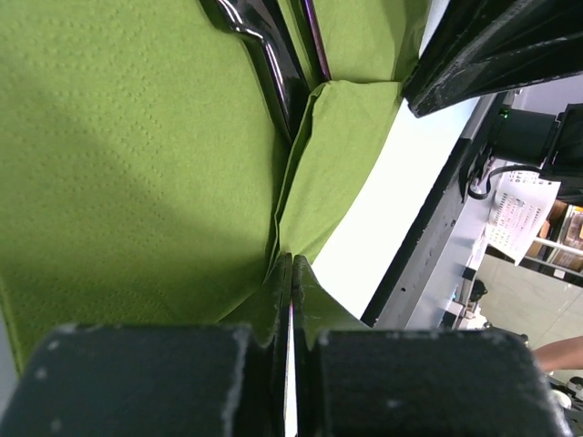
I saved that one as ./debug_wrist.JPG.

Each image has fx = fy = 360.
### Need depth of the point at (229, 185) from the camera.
About 11.1 cm

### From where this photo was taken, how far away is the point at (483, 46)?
About 15.5 cm

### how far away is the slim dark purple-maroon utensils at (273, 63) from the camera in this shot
About 10.4 cm

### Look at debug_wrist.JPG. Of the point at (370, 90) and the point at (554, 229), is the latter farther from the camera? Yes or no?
Yes

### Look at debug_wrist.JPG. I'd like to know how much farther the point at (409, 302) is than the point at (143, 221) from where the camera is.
About 30.5 cm

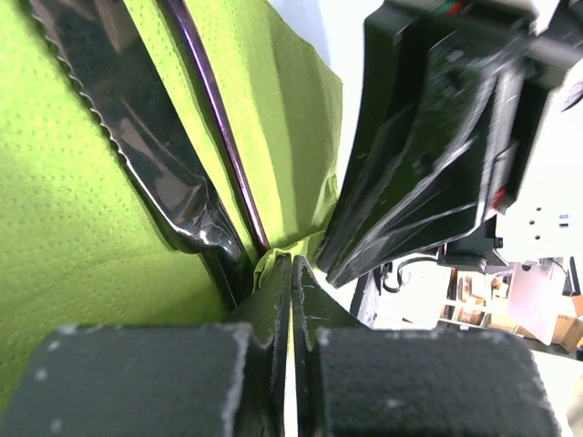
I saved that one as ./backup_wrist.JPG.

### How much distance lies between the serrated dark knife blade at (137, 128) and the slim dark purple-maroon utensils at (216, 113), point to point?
About 2.9 cm

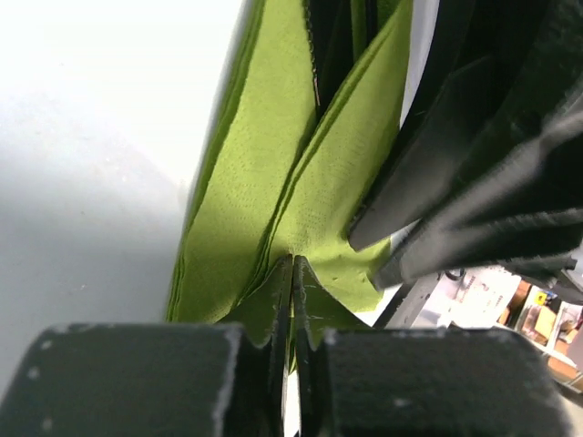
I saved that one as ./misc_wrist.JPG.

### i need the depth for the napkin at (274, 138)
About 11.5 cm

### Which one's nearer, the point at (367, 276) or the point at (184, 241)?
The point at (184, 241)

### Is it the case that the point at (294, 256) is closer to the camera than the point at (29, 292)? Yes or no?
No

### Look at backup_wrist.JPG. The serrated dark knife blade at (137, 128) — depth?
About 7.4 cm

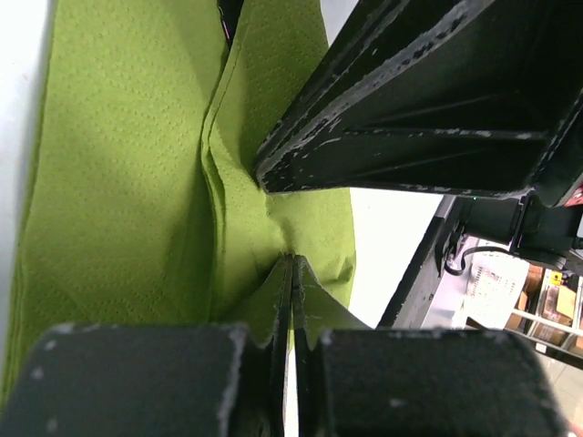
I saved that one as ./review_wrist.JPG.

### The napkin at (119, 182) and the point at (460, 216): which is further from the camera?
The point at (460, 216)

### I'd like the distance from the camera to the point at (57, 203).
About 7.6 cm

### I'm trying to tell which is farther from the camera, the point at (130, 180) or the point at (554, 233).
The point at (554, 233)

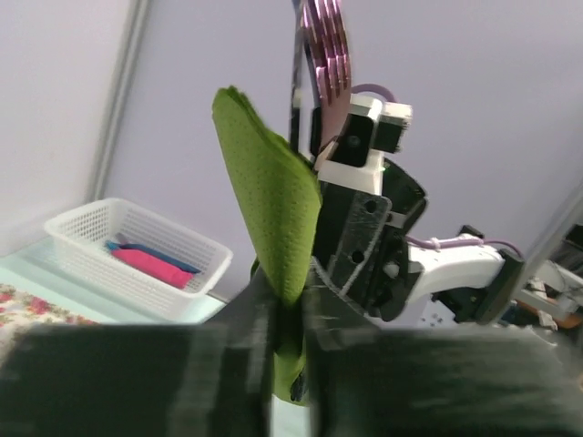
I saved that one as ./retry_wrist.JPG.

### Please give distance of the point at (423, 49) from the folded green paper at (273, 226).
About 77.6 cm

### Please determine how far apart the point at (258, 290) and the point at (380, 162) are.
About 17.0 cm

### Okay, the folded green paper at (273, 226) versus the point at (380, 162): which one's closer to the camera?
The folded green paper at (273, 226)

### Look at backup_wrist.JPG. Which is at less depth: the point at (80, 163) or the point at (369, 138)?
The point at (80, 163)

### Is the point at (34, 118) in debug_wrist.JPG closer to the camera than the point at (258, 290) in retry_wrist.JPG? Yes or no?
Yes

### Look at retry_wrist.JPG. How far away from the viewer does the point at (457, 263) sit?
About 42.3 cm

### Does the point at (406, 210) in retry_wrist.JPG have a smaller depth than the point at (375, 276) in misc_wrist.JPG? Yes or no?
No

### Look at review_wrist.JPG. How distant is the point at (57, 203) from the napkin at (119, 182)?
About 1.4 cm

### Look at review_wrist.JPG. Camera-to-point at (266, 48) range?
About 11.0 cm

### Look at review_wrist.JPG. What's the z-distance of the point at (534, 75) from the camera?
About 9.0 cm

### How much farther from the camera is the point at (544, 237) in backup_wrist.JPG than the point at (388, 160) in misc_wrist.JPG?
22.5 cm

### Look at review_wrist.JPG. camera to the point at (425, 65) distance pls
About 8.7 cm

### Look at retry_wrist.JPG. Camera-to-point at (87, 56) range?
About 69.4 cm

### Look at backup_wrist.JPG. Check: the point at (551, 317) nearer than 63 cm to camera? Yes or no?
No

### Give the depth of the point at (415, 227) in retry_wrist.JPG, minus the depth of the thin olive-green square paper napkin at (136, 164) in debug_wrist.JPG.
76.7 cm

